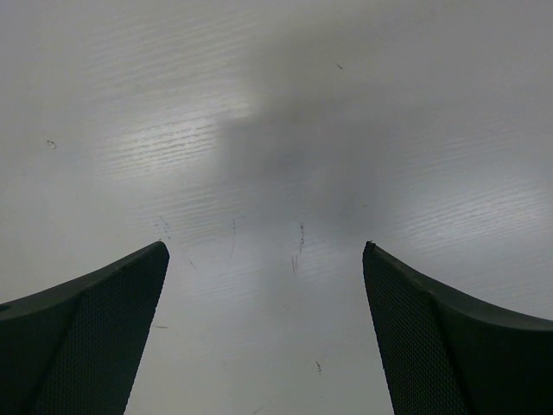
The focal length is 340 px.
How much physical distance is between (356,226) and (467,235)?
0.093 meters

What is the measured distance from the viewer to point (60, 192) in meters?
0.256

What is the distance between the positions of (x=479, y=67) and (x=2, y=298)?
0.417 meters

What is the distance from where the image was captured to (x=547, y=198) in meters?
0.270

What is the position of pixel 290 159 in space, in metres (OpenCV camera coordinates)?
(0.011, -0.038, 0.255)

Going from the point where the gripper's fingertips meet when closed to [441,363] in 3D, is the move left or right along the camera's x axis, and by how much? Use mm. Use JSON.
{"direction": "right", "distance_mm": 44}

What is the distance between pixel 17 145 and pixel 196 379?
24.3 centimetres

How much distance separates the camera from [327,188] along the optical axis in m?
0.262

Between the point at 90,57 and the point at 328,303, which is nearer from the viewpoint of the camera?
the point at 90,57

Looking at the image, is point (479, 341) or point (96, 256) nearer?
point (479, 341)

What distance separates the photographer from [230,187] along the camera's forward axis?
0.851ft

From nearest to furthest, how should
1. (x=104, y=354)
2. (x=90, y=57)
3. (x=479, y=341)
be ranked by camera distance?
(x=479, y=341) → (x=104, y=354) → (x=90, y=57)

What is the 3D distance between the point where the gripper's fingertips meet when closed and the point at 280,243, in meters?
0.126

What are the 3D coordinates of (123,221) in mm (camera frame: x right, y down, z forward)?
(-119, 9, 265)

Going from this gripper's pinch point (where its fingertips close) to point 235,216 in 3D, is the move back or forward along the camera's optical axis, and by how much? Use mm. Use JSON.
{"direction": "forward", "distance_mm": 117}

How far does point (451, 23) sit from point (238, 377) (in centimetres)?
33.3

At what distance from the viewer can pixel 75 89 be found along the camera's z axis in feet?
0.774

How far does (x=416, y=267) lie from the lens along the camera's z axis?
0.931ft

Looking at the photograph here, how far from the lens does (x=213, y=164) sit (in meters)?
0.254

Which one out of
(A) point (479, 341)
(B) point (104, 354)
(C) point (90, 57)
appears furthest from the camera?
(C) point (90, 57)

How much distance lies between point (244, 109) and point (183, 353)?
21.8 cm

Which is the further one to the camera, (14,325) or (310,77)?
(310,77)

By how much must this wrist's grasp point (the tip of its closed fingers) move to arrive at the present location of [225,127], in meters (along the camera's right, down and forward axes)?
(-0.031, -0.077, 0.097)

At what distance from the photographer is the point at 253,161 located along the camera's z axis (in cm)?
25.4

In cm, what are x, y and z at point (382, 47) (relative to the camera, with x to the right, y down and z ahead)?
(7.4, -11.3, 23.4)

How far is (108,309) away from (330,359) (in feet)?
0.840

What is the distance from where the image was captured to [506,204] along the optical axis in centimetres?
27.0
